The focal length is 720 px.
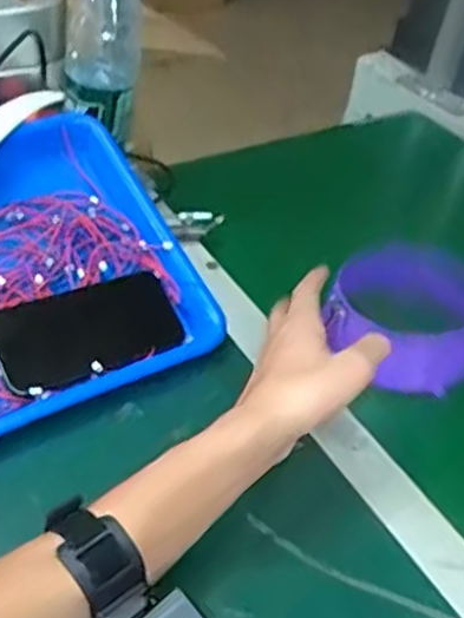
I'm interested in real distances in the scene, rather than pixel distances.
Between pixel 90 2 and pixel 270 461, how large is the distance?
0.411 m

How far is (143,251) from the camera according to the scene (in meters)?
0.602

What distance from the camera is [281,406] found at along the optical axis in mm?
406

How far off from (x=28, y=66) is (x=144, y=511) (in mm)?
485

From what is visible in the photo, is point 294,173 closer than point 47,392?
No

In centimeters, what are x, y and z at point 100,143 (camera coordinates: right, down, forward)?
(-11.4, -14.0, 63.3)

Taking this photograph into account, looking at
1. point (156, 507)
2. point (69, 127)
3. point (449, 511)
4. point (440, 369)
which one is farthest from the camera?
point (449, 511)

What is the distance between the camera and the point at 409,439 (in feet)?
3.902

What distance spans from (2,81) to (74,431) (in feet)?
1.186

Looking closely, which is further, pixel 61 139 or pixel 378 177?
pixel 378 177

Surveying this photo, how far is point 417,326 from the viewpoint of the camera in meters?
0.569

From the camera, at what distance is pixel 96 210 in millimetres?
609

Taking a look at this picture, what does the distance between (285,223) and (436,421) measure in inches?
16.41

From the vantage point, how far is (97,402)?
51.0 cm

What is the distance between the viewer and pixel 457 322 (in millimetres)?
563

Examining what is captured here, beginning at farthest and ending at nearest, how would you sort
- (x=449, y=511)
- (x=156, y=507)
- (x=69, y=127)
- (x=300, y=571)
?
(x=449, y=511) > (x=69, y=127) > (x=300, y=571) > (x=156, y=507)

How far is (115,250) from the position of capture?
597 mm

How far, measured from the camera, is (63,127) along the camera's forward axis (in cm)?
63.4

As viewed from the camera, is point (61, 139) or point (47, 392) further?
point (61, 139)

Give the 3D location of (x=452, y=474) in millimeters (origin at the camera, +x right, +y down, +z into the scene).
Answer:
(347, 267, 1175)

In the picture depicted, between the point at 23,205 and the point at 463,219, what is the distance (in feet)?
2.256

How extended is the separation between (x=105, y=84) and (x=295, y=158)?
13.84 inches

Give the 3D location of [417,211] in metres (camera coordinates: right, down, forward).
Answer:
(0.245, -0.126, 1.040)
